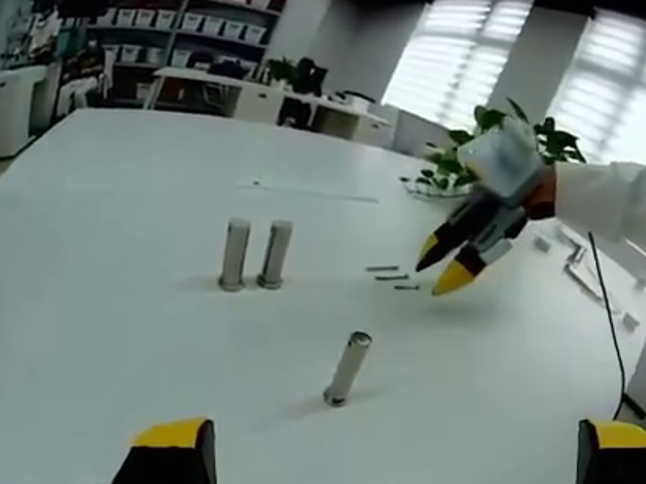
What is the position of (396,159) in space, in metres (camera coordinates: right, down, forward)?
(0.273, -0.321, 1.233)

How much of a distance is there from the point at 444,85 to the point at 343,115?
3.763ft

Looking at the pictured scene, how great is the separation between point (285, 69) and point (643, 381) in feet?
13.013

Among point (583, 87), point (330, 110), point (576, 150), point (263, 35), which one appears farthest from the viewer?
point (263, 35)

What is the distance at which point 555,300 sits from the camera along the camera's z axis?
20.44 inches

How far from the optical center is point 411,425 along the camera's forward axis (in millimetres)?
215

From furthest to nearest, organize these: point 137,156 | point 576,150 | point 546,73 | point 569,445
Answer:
1. point 546,73
2. point 576,150
3. point 137,156
4. point 569,445

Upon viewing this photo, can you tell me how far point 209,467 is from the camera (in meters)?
0.083

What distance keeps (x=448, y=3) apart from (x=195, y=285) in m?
4.474

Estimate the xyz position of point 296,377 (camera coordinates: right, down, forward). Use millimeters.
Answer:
(-23, 99, 233)

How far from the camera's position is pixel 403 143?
169.1cm

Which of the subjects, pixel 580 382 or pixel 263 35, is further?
pixel 263 35

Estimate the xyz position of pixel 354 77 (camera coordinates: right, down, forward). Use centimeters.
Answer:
(37.1, -252.5, 466.7)

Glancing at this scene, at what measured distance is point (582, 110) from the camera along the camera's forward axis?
184.5 cm

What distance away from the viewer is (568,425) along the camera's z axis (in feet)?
0.770

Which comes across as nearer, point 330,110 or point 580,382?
point 580,382

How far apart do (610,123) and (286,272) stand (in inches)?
102.88

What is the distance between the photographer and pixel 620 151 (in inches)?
62.57

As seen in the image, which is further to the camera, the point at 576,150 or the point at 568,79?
the point at 568,79

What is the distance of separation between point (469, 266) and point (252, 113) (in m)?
2.706

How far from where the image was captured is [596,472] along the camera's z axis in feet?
0.158

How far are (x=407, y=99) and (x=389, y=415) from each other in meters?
4.021

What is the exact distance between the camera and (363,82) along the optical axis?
4450 millimetres
